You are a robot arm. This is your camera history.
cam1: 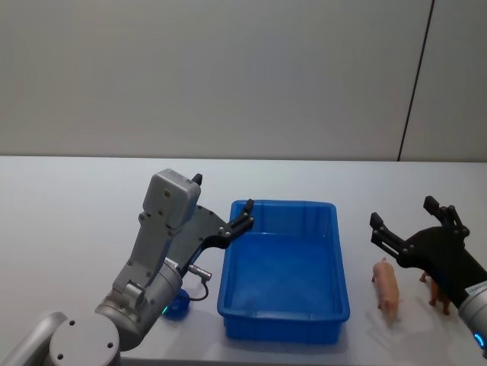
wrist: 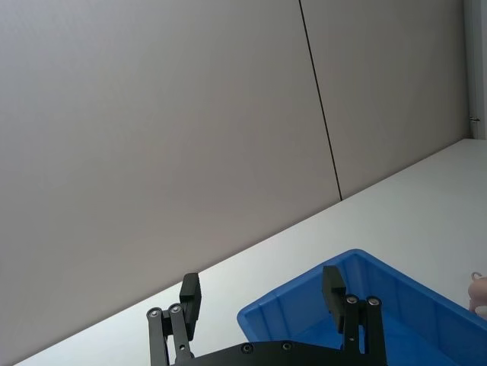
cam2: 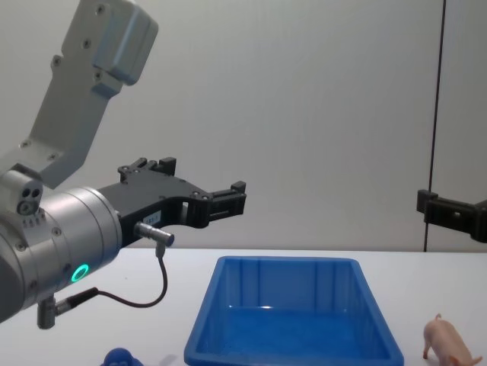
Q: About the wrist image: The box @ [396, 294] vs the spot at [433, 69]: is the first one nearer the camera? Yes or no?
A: yes
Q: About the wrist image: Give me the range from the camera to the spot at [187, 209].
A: Around 0.558m.
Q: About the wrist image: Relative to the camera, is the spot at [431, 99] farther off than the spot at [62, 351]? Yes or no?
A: yes
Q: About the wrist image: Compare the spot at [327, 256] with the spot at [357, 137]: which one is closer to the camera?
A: That would be the spot at [327, 256].
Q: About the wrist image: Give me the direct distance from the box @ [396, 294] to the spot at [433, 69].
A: It's about 0.616m.
